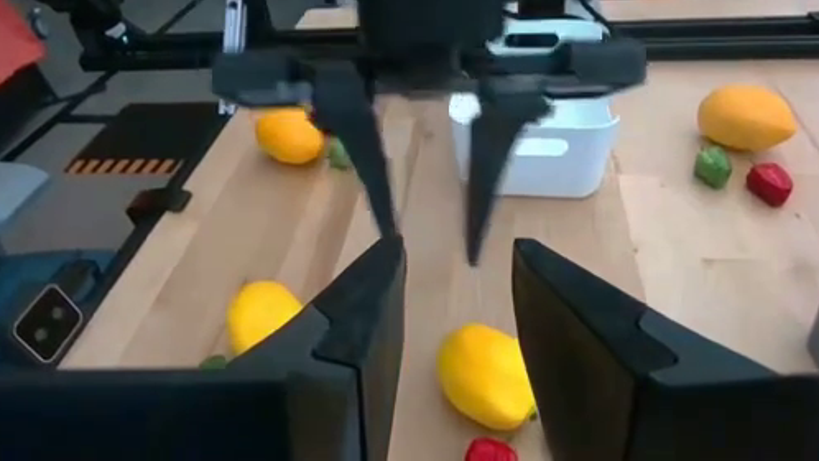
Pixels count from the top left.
TCP to the red pepper located at (768, 183) along tool axis: 30.7 centimeters
the red pepper located at (768, 183) L/R: Right
